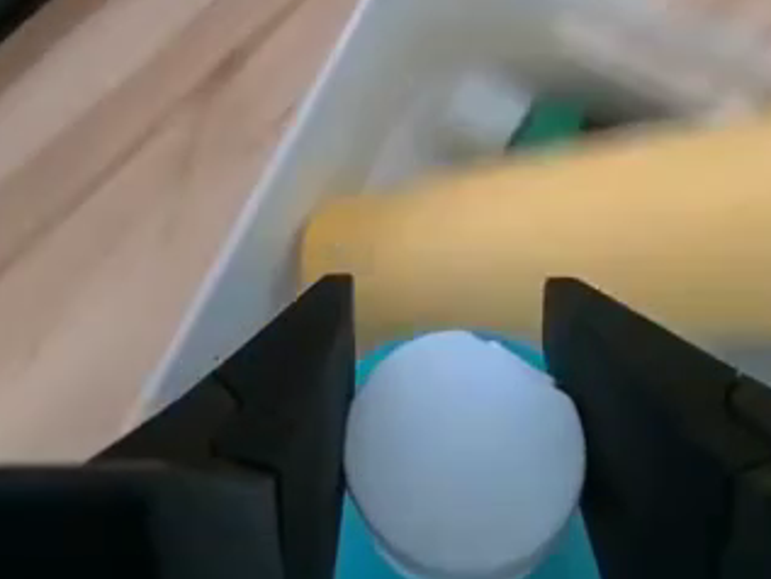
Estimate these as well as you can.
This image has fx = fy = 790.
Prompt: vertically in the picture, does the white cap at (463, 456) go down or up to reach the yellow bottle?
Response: Up

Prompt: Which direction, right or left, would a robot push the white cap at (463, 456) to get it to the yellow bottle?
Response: Right

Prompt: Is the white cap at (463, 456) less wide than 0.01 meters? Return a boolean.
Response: False

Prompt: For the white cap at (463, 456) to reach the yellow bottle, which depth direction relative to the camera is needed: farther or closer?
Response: Farther

